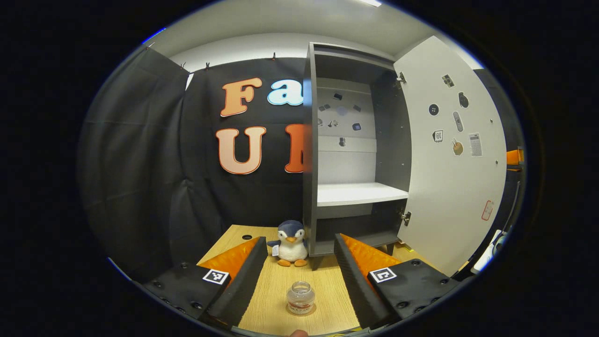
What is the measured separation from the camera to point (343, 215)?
283 mm

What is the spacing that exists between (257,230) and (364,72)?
44.3 centimetres

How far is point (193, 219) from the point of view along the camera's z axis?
1.003 ft

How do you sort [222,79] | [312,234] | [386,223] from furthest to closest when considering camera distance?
[222,79], [386,223], [312,234]

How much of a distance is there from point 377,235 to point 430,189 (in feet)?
0.392

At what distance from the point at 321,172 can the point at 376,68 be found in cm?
24.6

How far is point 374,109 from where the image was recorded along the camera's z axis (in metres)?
0.270

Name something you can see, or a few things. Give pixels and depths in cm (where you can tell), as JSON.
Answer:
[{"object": "wooden table", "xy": [276, 290]}, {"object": "small clear bottle", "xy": [301, 297]}, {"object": "penguin plush", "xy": [291, 243], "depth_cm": 19.5}, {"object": "grey cabinet", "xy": [310, 140]}]

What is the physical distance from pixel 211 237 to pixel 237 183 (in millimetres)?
215

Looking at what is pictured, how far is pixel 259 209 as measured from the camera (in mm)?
352

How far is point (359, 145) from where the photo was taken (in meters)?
0.274

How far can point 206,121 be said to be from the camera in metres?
0.318

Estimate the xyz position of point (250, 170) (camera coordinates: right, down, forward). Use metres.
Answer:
(-0.119, -0.002, 0.332)

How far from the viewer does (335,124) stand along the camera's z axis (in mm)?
272

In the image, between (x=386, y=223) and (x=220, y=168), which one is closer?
(x=386, y=223)

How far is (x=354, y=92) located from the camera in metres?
0.269

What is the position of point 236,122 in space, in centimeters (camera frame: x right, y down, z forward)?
(-16.1, -13.3, 32.4)
